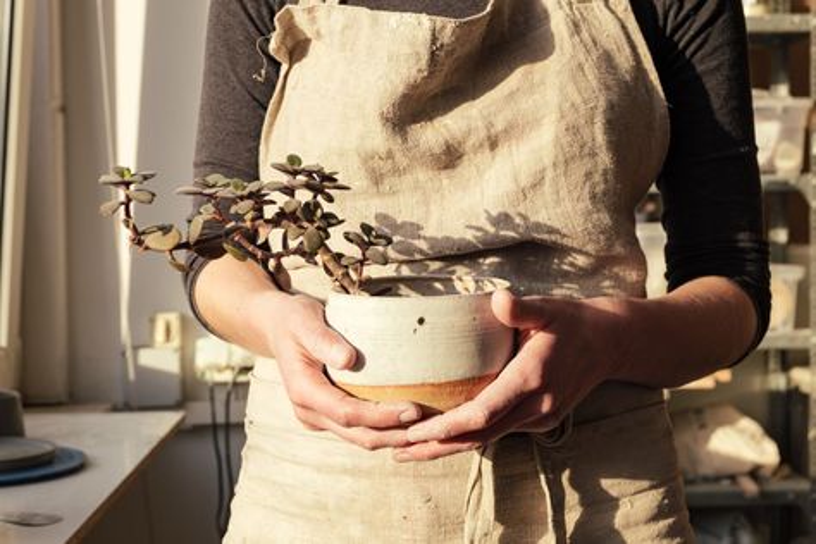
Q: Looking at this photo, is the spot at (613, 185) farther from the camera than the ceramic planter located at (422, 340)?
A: Yes
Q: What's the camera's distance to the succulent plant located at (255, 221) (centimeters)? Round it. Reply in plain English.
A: Seen from the camera, the succulent plant located at (255, 221) lies at a depth of 150 centimeters.
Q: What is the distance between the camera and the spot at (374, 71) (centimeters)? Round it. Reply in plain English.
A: From where the picture was taken, the spot at (374, 71) is about 166 centimeters away.
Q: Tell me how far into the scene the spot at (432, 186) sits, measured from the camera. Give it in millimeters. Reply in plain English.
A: The spot at (432, 186) appears at a camera distance of 1656 millimeters.
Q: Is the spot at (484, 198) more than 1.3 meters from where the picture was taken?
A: Yes
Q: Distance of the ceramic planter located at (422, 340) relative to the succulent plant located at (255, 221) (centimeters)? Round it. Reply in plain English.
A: Measured in 3D, the distance from the succulent plant located at (255, 221) to the ceramic planter located at (422, 340) is 17 centimeters.
